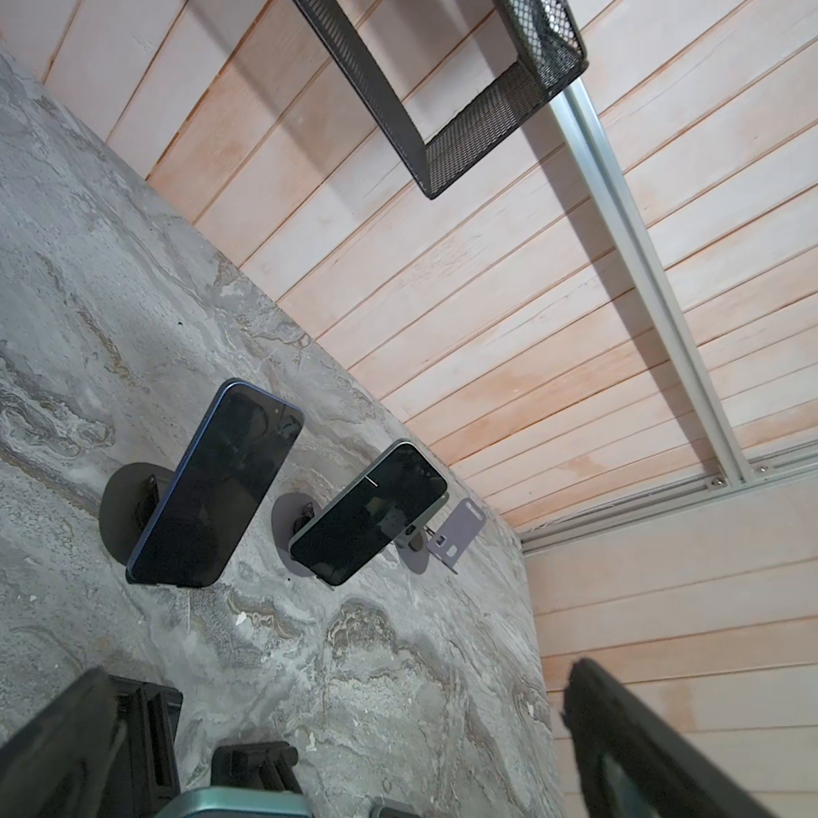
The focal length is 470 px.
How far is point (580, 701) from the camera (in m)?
0.087
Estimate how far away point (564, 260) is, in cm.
55.8
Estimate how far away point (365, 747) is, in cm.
43.1
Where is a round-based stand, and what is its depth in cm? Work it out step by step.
Pixel: (127, 505)
Opposite edges: (105, 546), (148, 463)
Apparent size = √((148 − 105)² + (546 − 463)²) = 93 px
True size ≈ 6.7 cm
Depth = focal length × true size ÷ apparent size = 470 × 6.7 ÷ 93 = 33.9 cm
